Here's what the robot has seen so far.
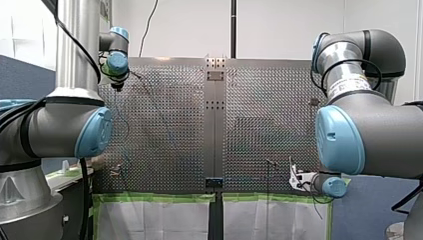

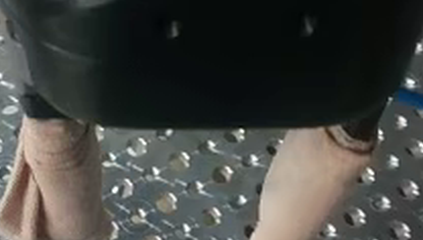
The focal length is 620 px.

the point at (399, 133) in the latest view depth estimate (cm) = 29
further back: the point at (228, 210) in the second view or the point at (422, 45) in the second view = point at (422, 45) in the second view
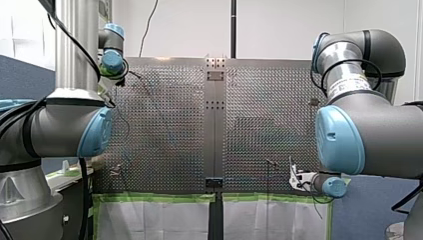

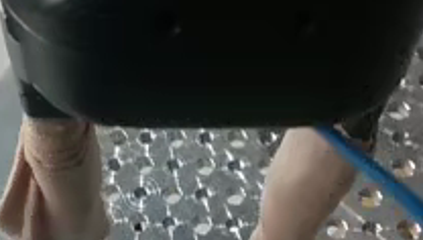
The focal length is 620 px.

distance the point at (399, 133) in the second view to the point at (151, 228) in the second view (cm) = 12
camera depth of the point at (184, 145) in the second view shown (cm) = 28
